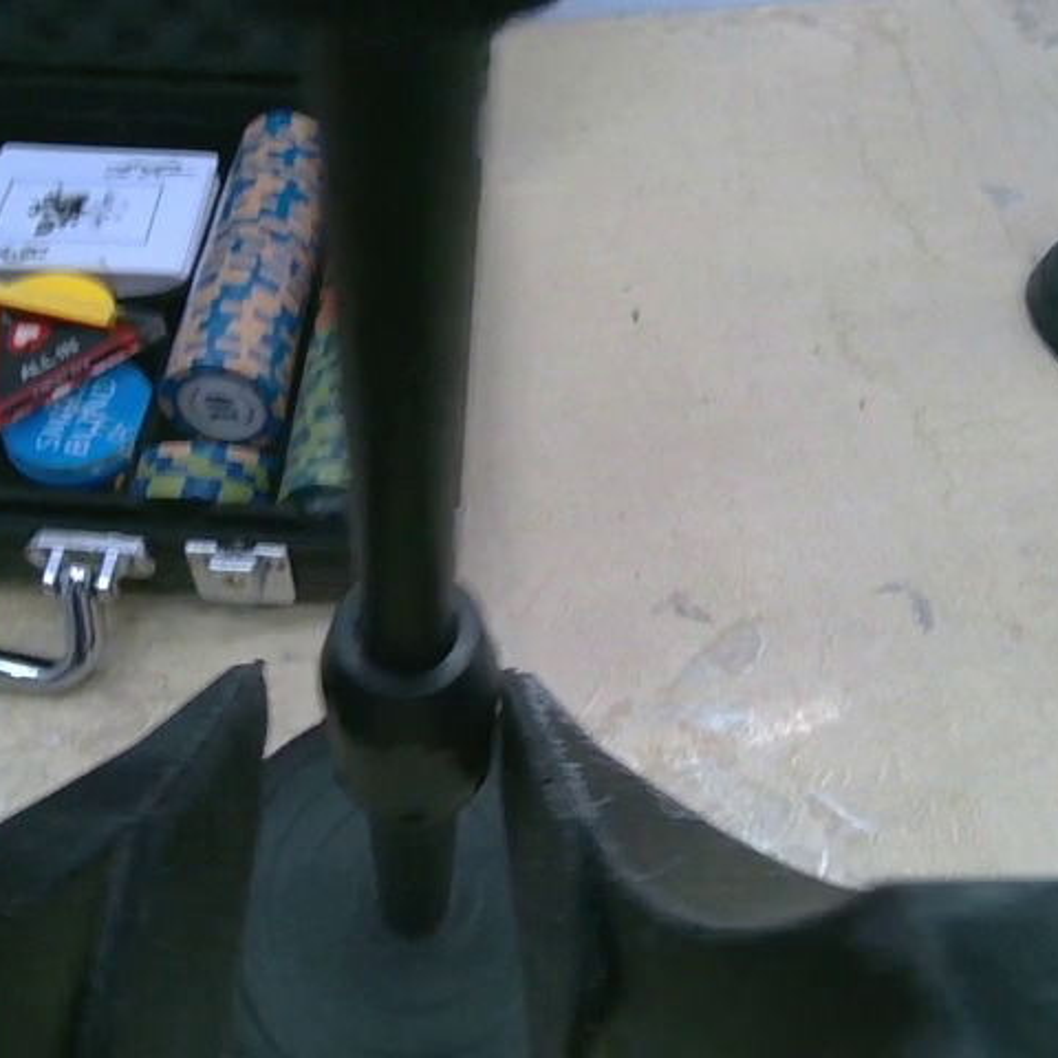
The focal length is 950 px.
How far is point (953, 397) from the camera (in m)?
0.342
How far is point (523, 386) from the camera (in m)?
0.343
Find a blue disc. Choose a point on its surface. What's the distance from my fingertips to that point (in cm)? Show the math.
Where the fingertips would meet: pixel (379, 693), depth ≈ 14.8 cm
Blue disc: pixel (69, 446), depth ≈ 30.3 cm
Forward = object depth − fingertip depth = 30.3 − 14.8 = 15.5 cm
Right of the fingertips ≈ -10.8 cm
Down from the fingertips ≈ -5.3 cm
Distance = √(forward² + right² + down²) = √(15.5² + (-10.8)² + (-5.3)²) = 19.6 cm
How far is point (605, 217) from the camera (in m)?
0.401
